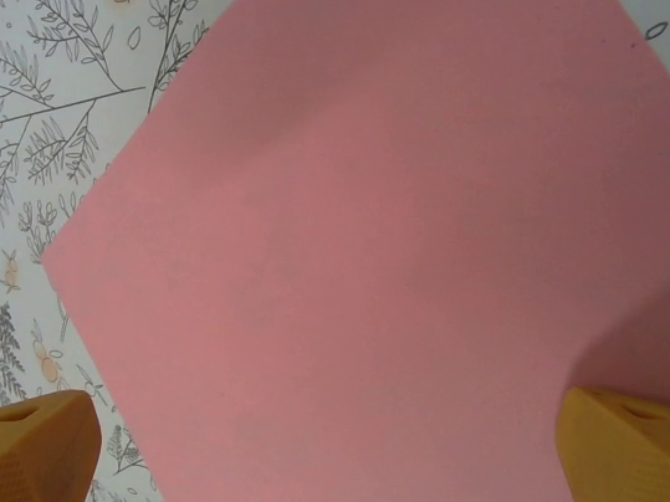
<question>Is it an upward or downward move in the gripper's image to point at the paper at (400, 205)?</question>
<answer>up</answer>
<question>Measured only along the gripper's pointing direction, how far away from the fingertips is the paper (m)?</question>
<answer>0.027</answer>
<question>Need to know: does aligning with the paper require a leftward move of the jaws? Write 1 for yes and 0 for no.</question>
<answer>0</answer>
